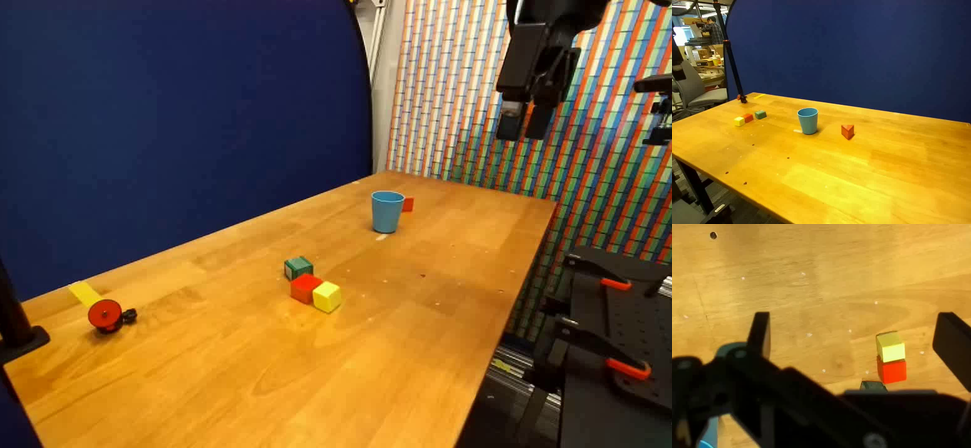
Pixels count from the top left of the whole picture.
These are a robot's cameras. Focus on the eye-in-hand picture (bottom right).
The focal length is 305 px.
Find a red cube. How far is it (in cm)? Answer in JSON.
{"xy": [892, 372], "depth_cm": 48.8}
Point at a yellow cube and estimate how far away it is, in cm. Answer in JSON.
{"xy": [891, 347], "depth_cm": 46.8}
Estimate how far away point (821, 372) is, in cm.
49.9
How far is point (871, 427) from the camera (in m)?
0.071
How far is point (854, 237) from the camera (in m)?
0.420
